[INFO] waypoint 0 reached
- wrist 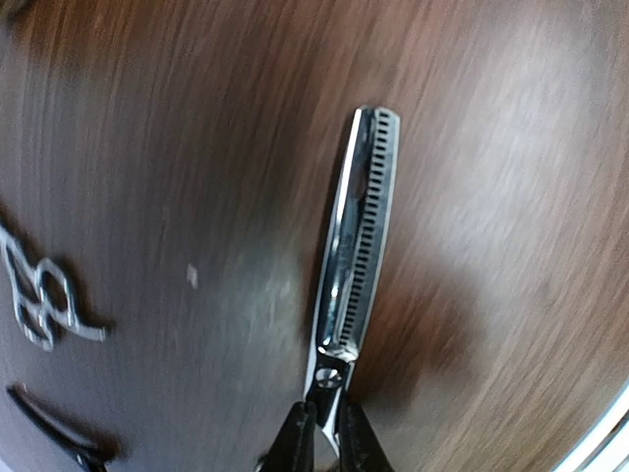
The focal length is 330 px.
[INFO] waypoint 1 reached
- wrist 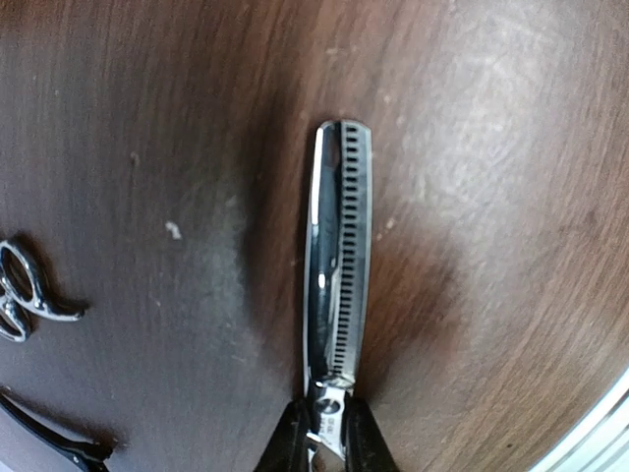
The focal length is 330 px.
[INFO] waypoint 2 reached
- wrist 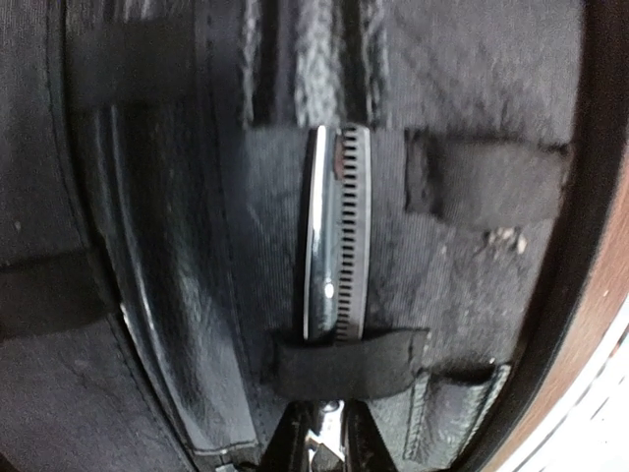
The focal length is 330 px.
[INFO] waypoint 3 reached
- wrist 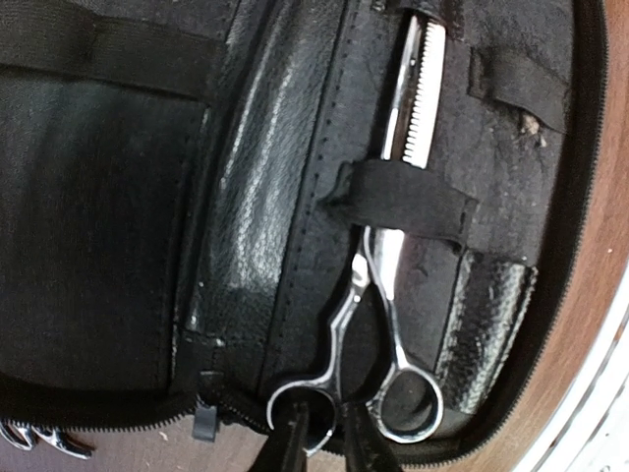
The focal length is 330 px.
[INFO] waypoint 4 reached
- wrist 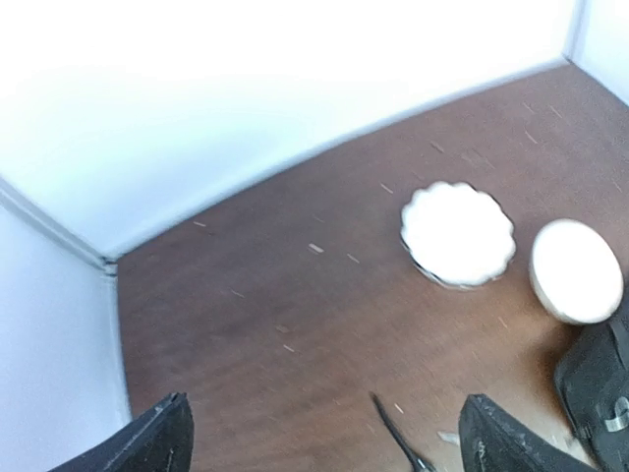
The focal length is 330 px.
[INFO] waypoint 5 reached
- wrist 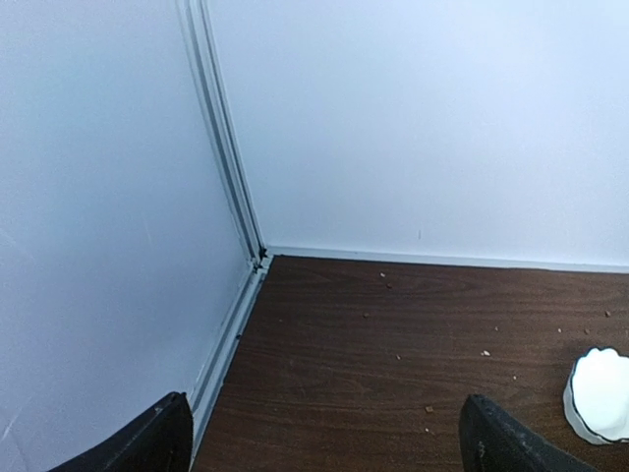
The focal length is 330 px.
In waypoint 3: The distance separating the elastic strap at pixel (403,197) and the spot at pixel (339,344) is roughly 46 millimetres.
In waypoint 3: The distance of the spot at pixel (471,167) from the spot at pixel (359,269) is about 45 millimetres.
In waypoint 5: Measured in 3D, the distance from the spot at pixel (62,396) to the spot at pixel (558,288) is 710 millimetres.
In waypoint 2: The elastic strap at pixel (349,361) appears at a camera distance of 76 millimetres.
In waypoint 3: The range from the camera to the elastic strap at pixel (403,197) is 83 millimetres.
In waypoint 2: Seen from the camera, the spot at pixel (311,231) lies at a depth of 68 millimetres.
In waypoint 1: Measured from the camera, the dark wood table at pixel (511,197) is 63 millimetres away.
